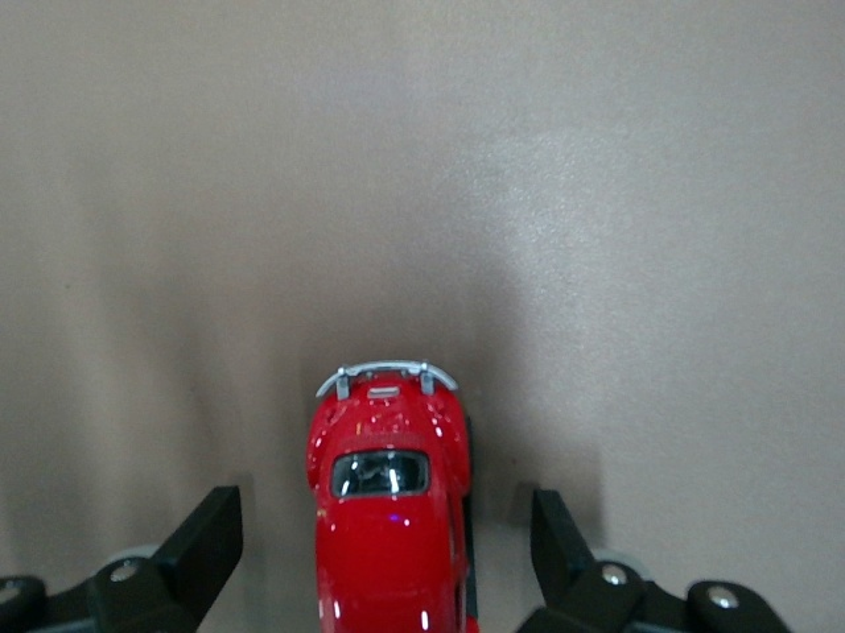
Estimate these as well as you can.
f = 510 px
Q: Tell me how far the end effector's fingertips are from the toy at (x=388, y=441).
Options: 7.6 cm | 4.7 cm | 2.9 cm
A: 4.7 cm
